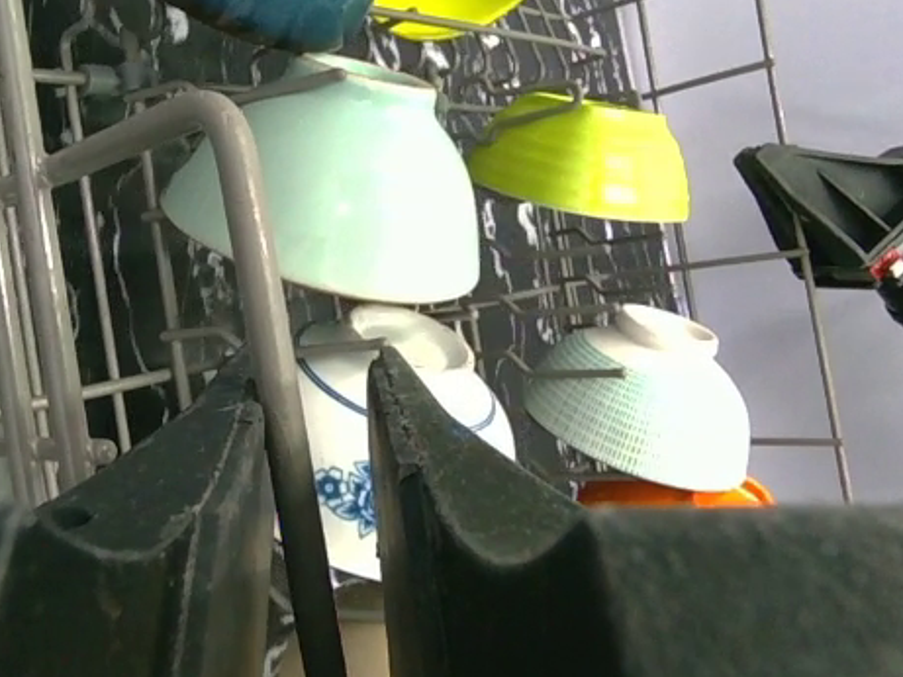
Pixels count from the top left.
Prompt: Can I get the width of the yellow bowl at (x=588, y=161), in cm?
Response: Around 5.5 centimeters across.

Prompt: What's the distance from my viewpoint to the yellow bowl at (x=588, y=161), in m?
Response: Close to 0.391 meters.

